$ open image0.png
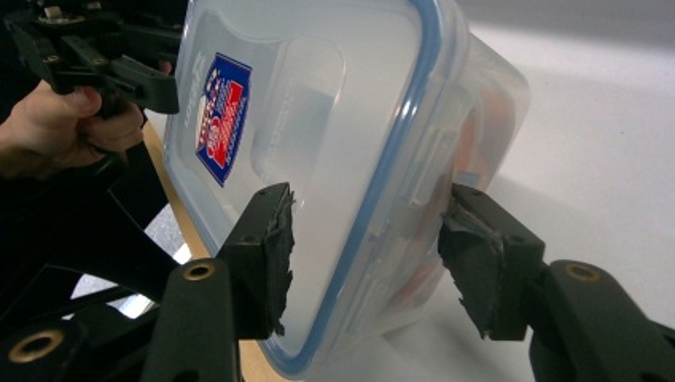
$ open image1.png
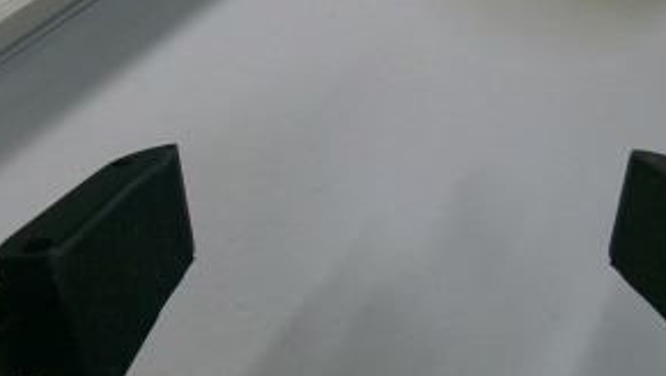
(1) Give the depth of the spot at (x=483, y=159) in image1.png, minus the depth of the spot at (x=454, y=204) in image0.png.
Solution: 74 millimetres
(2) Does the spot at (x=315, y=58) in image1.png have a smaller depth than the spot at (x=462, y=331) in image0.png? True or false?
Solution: false
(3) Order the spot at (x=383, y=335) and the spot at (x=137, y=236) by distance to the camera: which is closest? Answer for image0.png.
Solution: the spot at (x=383, y=335)
